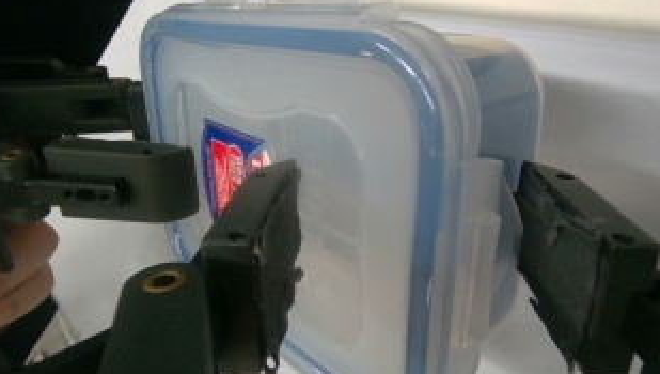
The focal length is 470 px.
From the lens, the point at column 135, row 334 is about 0.059 meters away.
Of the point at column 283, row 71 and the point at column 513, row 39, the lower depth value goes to the point at column 283, row 71.
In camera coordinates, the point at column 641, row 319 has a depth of 0.067 meters.
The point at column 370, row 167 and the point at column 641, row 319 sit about 0.049 meters from each other.
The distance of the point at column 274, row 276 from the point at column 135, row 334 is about 0.025 meters.
